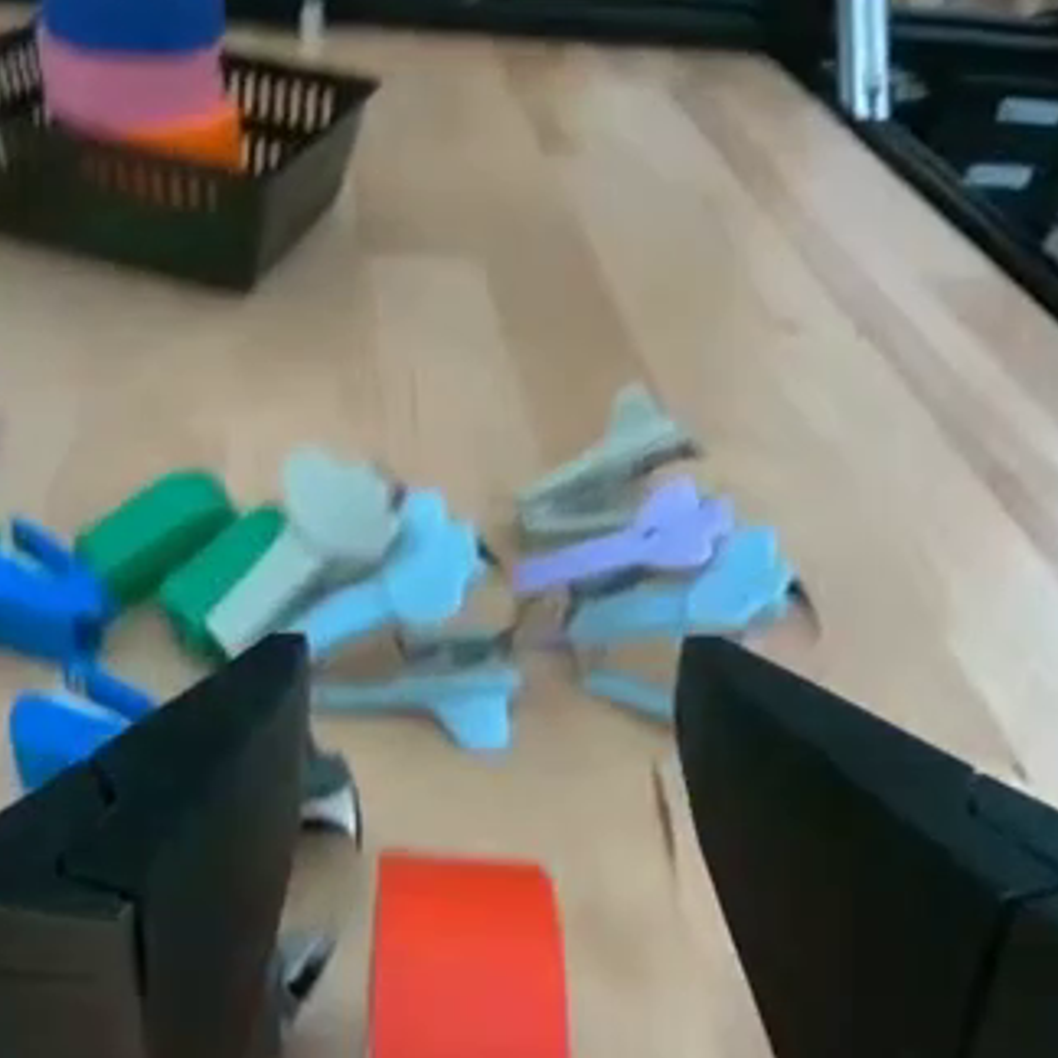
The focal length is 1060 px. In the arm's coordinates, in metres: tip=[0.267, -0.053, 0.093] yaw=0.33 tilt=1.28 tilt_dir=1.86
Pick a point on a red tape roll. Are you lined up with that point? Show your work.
Red tape roll: at (465, 994)
Going straight down, the gripper lands at: (428, 942)
Gap right in the picture ≈ 0.004 m
Gap up in the picture ≈ -0.006 m
Picture right, in the arm's axes = (cos(yaw), sin(yaw)) = (cos(0.33), sin(0.33)) = (0.946, 0.324)
Picture up, in the arm's axes = (-sin(yaw), cos(yaw)) = (-0.324, 0.946)
Move = gap right * picture right + gap up * picture up = 0.004 * (0.946, 0.324) + (-0.006) * (-0.324, 0.946) = (0.006, -0.004) m
New position = tip + move = (0.267, -0.053) + (0.006, -0.004) = (0.273, -0.057) m
Distance to move = sqrt(0.006^2 + (-0.004)^2) = 0.007 m
Lined up (within 0.02 m)? 0.007 < 0.02, so yes
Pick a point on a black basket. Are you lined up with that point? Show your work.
Black basket: at (66, 191)
Going straight down, the gripper lands at: (428, 942)
Gap right in the picture ≈ -0.118 m
Gap up in the picture ≈ 0.288 m
Picture right, in the arm's axes = (cos(yaw), sin(yaw)) = (cos(0.33), sin(0.33)) = (0.946, 0.324)
Picture up, in the arm's axes = (-sin(yaw), cos(yaw)) = (-0.324, 0.946)
Move = gap right * picture right + gap up * picture up = -0.118 * (0.946, 0.324) + 0.288 * (-0.324, 0.946) = (-0.205, 0.234) m
New position = tip + move = (0.267, -0.053) + (-0.205, 0.234) = (0.062, 0.181) m
Distance to move = sqrt((-0.205)^2 + 0.234^2) = 0.311 m
Lined up (within 0.02 m)? 0.311 >= 0.02, so no
